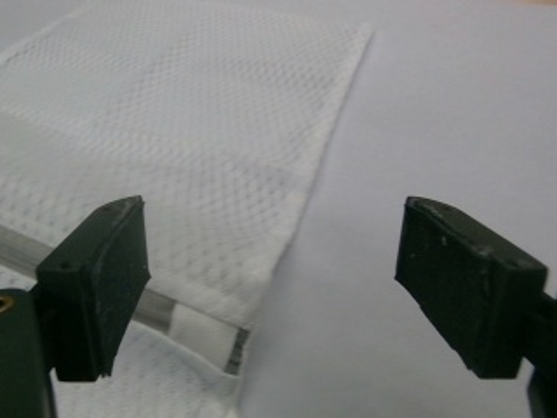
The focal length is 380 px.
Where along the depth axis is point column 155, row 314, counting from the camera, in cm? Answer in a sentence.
I'd say 15.2 centimeters.
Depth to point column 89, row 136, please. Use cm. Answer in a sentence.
Its depth is about 23.2 centimeters.
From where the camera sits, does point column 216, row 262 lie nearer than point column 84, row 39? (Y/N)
Y
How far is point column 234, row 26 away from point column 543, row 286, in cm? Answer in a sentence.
It's about 31.5 centimeters.
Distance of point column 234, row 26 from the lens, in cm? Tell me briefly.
Roughly 32.2 centimeters.
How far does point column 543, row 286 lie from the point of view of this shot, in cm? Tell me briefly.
7.1 centimeters from the camera.
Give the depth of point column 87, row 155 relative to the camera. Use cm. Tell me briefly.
Depth: 21.8 centimeters.
